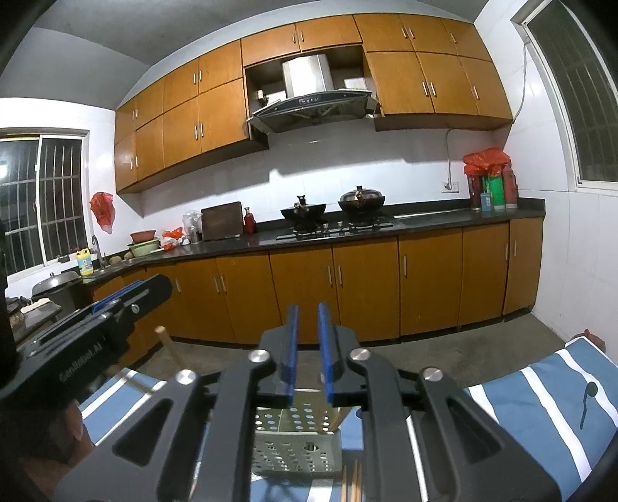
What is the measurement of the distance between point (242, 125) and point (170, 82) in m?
1.028

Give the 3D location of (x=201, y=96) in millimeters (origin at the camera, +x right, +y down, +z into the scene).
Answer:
(-849, -1246, 1469)

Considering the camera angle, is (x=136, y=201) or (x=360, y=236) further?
(x=136, y=201)

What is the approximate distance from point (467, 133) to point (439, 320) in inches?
61.51

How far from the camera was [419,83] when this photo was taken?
1200mm

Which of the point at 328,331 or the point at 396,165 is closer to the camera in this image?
the point at 328,331

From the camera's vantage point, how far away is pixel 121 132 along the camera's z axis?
5.494 ft

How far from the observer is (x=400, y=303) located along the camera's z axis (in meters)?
1.358

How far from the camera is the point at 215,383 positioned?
0.215ft

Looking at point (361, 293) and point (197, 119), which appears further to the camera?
point (197, 119)

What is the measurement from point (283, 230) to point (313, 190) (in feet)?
1.351

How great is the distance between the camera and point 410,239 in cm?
126.3

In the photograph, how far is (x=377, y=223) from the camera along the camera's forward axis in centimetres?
150.2

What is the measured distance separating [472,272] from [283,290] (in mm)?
1214

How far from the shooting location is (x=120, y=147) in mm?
1713

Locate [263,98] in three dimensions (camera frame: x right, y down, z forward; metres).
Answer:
(-0.375, -1.299, 1.682)

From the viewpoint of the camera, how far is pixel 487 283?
1.216 meters
